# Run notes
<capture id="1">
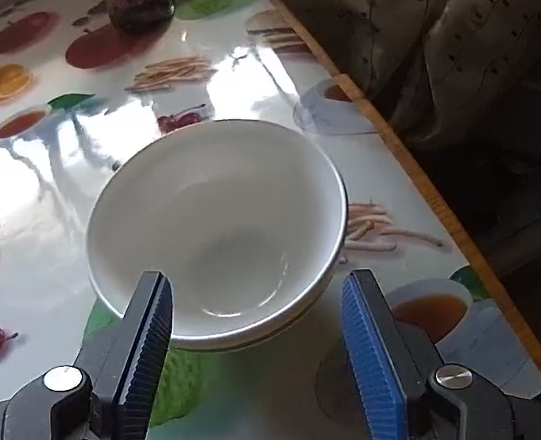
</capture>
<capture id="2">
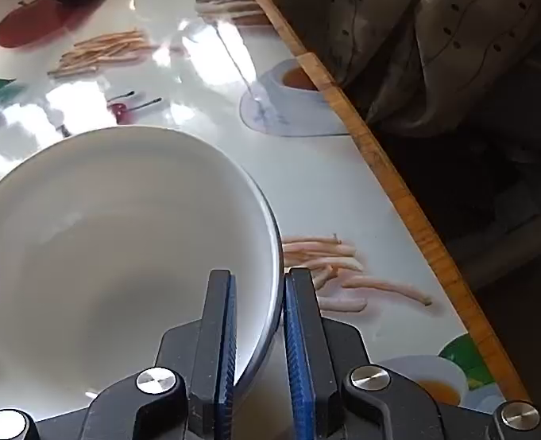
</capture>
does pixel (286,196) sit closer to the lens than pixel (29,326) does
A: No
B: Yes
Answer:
A
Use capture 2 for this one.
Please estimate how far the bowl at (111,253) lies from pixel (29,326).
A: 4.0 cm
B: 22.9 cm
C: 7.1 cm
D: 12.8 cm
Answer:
A
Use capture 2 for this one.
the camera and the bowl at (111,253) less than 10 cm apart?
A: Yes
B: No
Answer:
B
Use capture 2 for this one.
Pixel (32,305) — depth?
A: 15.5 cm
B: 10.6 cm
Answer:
A
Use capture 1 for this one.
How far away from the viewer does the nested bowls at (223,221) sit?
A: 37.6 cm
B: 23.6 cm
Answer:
B
